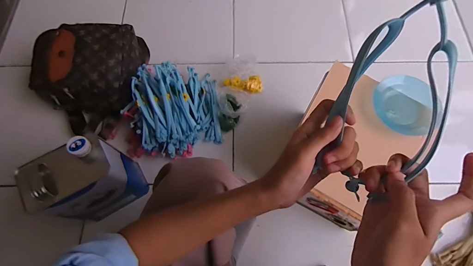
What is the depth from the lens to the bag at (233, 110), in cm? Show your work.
Edges: (227, 87), (227, 132)
Actual size across the line of sight ≈ 13.2 cm
Size in pixels = 132 - 87 = 45 px
Focal length ≈ 270 px
Distance from the camera = focal length × actual size / size in pixels = 270 × 13.2 / 45 = 79.2 cm
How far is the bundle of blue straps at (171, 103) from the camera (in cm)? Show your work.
Edges: (169, 62), (169, 158)
Actual size across the line of sight ≈ 26.7 cm
Size in pixels = 158 - 62 = 96 px
Distance from the camera = focal length × actual size / size in pixels = 270 × 26.7 / 96 = 75.1 cm
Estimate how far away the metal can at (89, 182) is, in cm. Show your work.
Edges: (27, 212), (129, 156)
Actual size across the line of sight ≈ 25.6 cm
Size in pixels = √((129 - 27)² + (212 - 156)²) = 116 px
Distance from the camera = focal length × actual size / size in pixels = 270 × 25.6 / 116 = 59.6 cm
